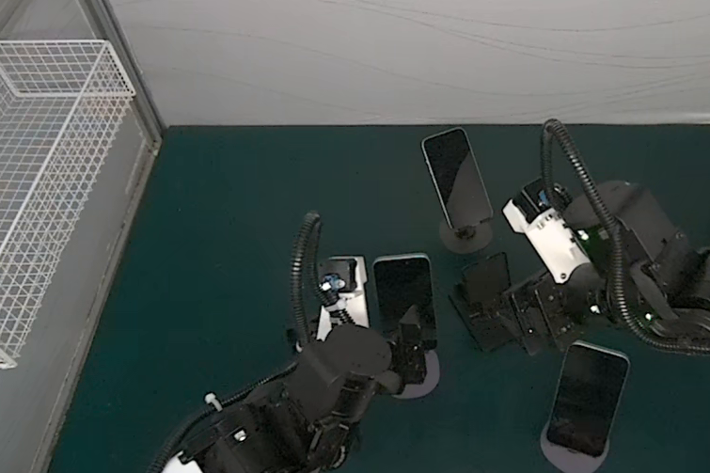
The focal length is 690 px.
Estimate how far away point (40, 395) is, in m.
0.92
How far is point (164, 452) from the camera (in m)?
0.51
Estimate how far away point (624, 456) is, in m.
0.87
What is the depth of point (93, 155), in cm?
74.4
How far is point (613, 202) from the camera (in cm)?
51.6
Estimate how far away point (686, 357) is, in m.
0.50
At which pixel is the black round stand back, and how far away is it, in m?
(459, 239), 1.101 m
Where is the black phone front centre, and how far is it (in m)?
(591, 411), 0.786 m
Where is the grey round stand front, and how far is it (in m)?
(580, 464), 0.854 m
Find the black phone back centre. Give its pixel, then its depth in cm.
(454, 163), 103.9 cm
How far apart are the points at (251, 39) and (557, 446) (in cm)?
77.5
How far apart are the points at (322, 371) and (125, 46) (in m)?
0.82
